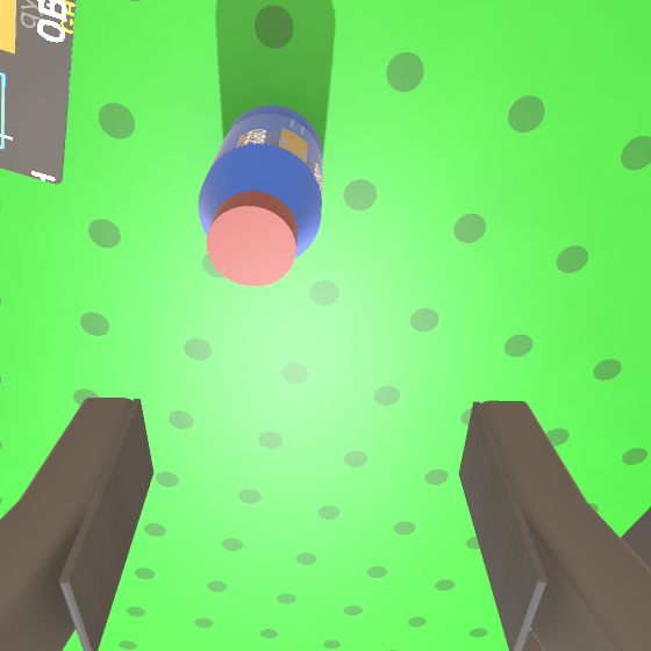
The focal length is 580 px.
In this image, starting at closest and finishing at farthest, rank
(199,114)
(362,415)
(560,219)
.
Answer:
1. (199,114)
2. (560,219)
3. (362,415)

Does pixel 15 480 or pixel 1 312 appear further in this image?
pixel 15 480

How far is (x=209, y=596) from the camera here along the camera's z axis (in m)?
0.482

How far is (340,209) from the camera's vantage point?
287mm

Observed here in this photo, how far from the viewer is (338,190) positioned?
28.2cm

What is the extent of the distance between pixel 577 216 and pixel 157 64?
8.26 inches

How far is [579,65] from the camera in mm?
250

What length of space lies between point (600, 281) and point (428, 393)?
4.54 inches

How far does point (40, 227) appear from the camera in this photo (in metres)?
0.293

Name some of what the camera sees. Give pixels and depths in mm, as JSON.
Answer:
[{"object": "card", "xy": [35, 85], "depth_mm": 254}, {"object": "bottle", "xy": [263, 195], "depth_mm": 194}]

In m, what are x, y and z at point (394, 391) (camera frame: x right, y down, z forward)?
(0.042, 0.040, 0.354)

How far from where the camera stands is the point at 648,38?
0.244 meters

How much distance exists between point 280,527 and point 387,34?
334 millimetres

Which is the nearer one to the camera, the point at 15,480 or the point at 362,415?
the point at 362,415

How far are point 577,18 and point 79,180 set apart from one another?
23.3 cm

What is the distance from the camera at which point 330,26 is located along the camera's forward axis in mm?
241

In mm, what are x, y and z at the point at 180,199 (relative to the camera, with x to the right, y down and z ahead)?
(-71, -62, 285)

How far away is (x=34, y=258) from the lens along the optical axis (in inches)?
11.95
